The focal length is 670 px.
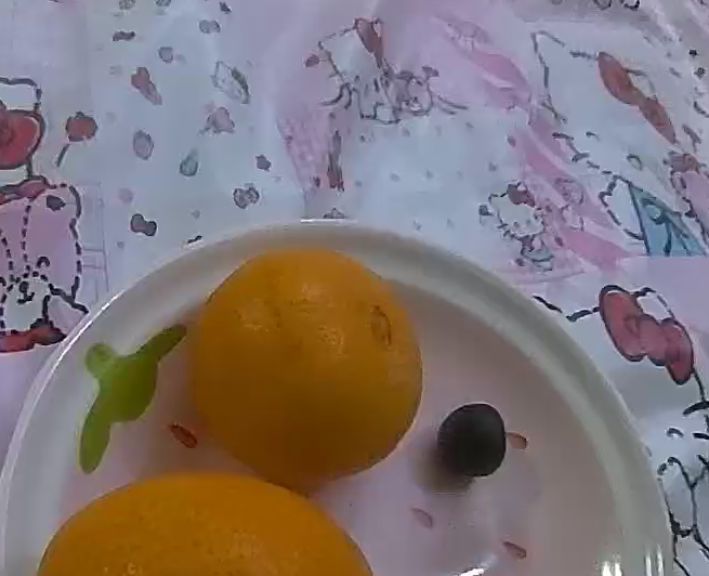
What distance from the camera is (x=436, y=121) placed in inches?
11.21

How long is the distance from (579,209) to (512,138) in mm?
43

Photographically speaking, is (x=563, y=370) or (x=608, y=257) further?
(x=608, y=257)

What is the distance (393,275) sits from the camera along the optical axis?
0.219 metres

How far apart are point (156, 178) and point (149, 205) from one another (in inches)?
0.45

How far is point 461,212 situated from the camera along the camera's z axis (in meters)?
0.263

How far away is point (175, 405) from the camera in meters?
0.181

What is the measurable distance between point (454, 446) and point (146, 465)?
0.303ft

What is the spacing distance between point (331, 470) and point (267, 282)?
51 millimetres

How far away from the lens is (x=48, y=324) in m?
0.177

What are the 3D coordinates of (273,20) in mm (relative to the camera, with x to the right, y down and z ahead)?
(-30, -119, 277)

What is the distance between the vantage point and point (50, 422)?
0.152 metres

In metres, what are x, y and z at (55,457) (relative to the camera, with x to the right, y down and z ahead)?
(-0.074, 0.041, 0.150)

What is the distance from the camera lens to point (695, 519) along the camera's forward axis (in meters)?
0.224

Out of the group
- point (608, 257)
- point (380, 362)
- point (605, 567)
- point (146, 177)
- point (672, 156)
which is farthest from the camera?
point (672, 156)

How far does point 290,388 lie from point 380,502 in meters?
0.059

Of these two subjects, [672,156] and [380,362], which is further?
[672,156]

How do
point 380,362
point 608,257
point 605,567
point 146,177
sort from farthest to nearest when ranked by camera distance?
point 608,257 → point 146,177 → point 605,567 → point 380,362

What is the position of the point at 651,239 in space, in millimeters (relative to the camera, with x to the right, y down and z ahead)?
(135, -27, 283)

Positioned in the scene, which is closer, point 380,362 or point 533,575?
point 380,362

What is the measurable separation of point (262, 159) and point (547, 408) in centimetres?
13.0

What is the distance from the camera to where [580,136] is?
0.307m

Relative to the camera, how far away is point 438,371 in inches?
8.65
